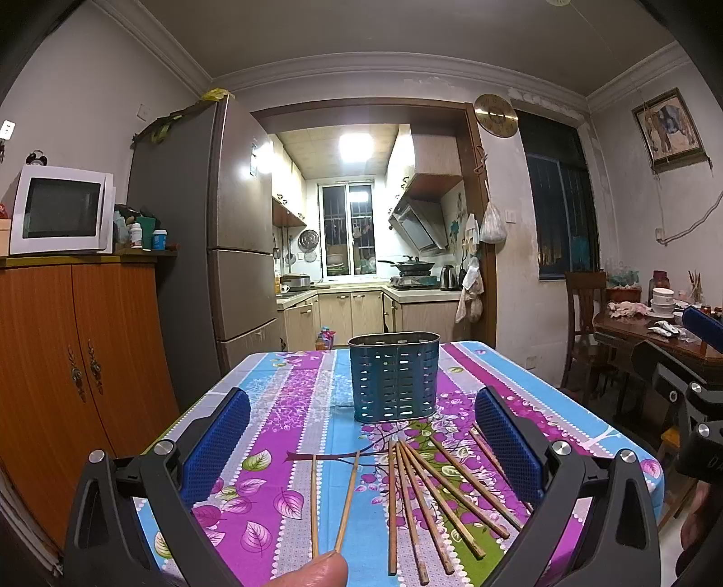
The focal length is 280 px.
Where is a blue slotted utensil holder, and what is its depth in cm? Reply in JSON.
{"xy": [394, 377], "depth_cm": 43.2}
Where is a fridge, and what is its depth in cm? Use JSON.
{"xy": [213, 253], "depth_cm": 91.1}
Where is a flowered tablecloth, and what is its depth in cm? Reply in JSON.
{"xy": [289, 420], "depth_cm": 46.0}
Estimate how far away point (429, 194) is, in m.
2.288
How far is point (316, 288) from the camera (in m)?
3.447
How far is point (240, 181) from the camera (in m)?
1.036
